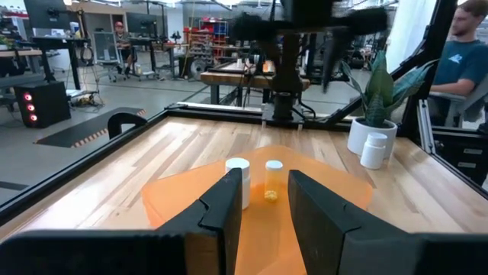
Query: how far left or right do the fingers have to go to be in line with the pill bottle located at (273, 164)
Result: It comes to 3.2 cm right.
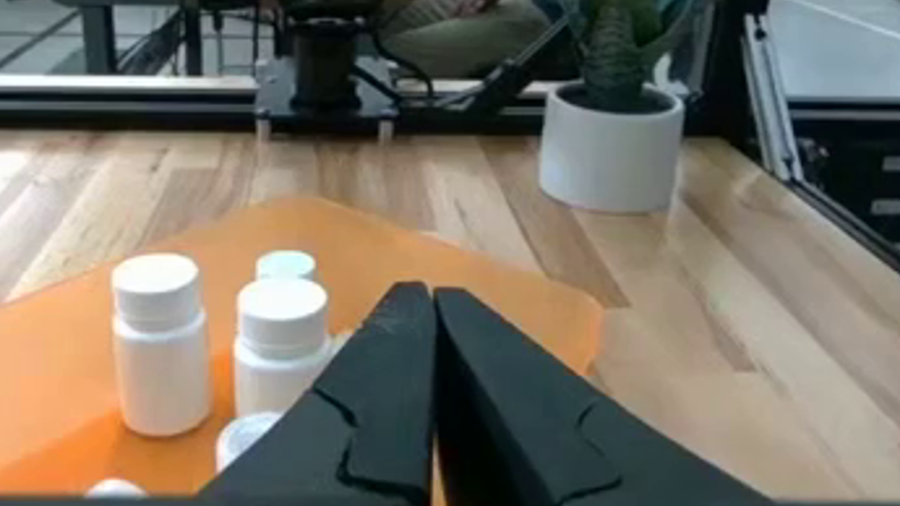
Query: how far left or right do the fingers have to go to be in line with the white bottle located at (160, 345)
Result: It comes to 9.6 cm left.
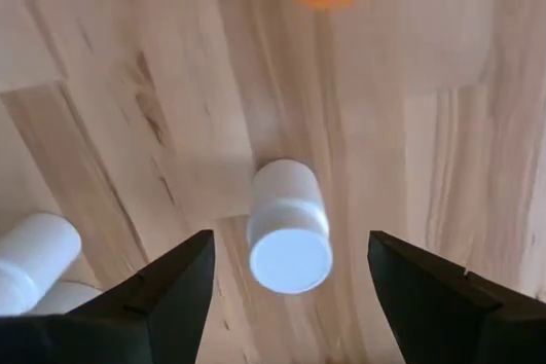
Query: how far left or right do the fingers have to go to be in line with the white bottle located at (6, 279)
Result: It comes to 14.5 cm left.
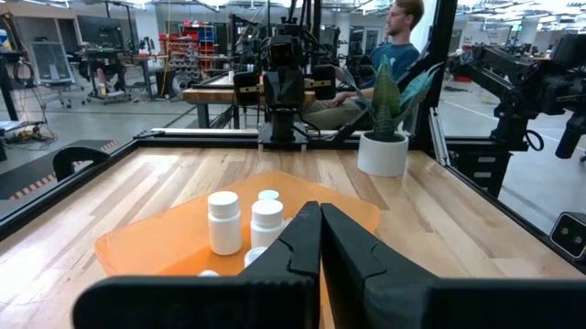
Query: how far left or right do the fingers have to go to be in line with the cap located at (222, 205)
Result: It comes to 9.7 cm left.
